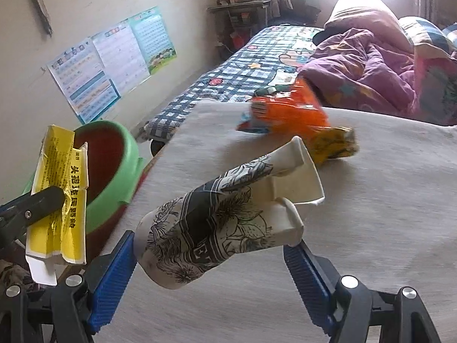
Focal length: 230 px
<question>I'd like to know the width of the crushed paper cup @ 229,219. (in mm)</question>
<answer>36mm</answer>
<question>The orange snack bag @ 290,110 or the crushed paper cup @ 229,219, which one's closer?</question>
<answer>the crushed paper cup</answer>
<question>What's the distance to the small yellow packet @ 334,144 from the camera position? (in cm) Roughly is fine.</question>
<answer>24cm</answer>
